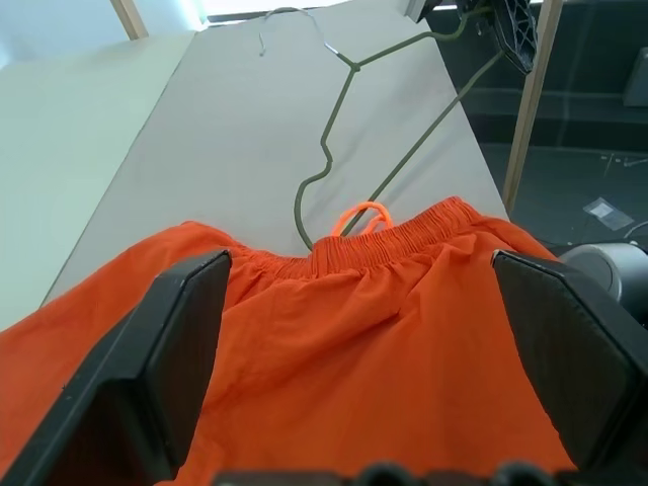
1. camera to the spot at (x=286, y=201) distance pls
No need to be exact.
About 37 centimeters from the camera.
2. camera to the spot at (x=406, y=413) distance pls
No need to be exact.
About 22 centimeters from the camera.
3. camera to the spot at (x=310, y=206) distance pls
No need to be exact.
About 36 centimeters from the camera.
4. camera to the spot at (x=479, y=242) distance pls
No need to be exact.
About 26 centimeters from the camera.
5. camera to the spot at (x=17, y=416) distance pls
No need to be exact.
About 25 centimeters from the camera.
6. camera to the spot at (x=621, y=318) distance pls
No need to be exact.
About 7 centimeters from the camera.
